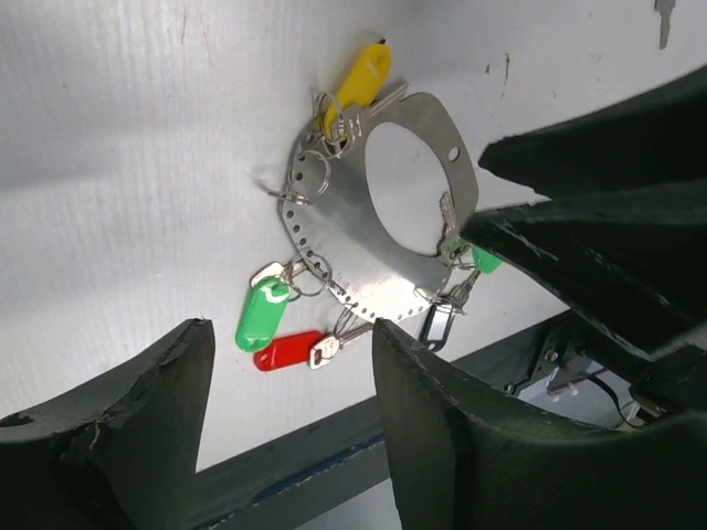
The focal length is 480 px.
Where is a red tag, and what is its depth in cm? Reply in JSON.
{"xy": [287, 350], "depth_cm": 29.2}
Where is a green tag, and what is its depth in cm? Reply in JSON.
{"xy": [267, 297], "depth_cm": 26.1}
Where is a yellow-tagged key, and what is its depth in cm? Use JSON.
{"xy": [359, 91], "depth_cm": 23.2}
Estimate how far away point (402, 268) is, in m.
0.315
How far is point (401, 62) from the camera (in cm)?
24.2
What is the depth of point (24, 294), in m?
0.198
